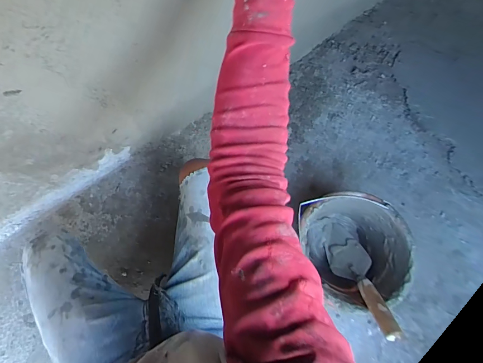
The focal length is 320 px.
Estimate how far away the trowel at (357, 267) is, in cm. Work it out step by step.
Edge pixels: (330, 246), (402, 335)
True size ≈ 25.1 cm
Apparent size = √((402 - 330)² + (335 - 246)²) = 114 px
Depth = focal length × true size / apparent size = 320 × 25.1 / 114 = 70.5 cm
